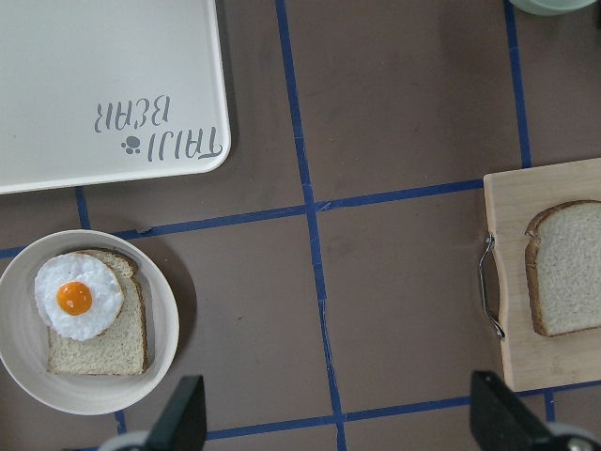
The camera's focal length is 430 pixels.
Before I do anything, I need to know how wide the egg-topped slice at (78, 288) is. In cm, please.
~9.2 centimetres
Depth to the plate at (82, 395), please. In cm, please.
~47.4 centimetres
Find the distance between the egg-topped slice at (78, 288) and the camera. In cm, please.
~44.6 centimetres
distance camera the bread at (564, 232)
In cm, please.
~44.6 centimetres
